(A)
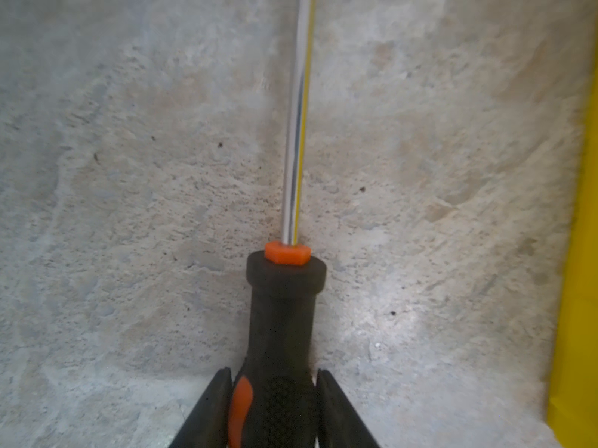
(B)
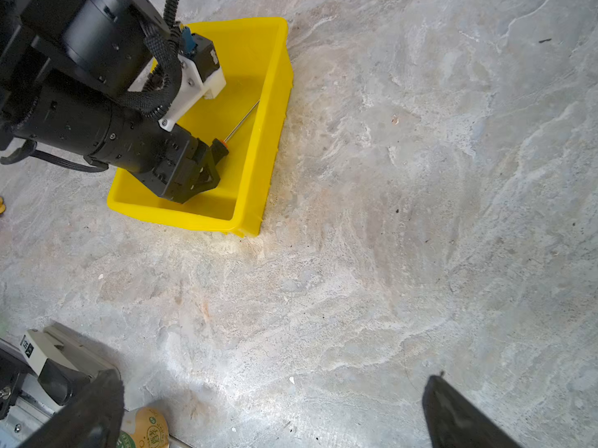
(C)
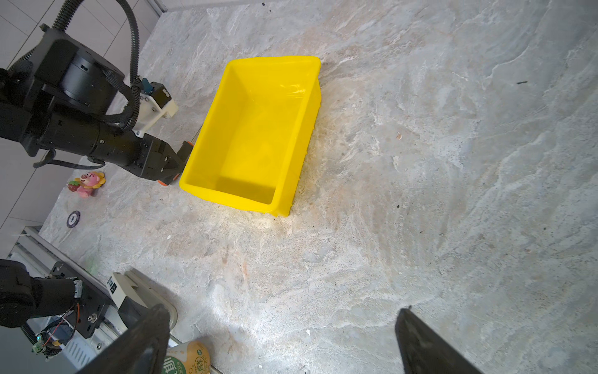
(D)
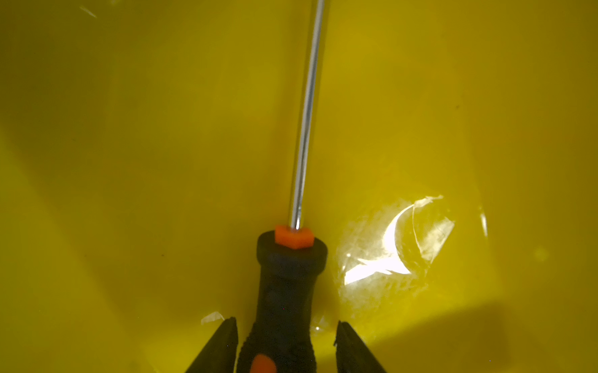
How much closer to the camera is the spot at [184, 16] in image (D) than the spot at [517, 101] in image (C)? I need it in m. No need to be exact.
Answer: 0.22 metres.
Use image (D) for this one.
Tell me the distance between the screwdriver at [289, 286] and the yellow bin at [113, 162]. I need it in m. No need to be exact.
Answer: Approx. 0.08 metres.
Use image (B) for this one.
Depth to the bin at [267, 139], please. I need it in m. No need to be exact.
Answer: Approx. 0.32 metres.
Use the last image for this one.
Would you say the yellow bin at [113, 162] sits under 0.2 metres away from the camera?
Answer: Yes.
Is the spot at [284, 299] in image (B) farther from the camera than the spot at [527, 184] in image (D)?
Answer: Yes.
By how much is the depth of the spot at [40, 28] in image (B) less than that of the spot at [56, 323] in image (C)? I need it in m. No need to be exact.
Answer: 0.23 metres.
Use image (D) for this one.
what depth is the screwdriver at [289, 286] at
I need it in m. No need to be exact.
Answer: Approx. 0.08 metres.
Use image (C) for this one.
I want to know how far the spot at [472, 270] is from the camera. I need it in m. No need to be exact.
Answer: Approx. 0.25 metres.
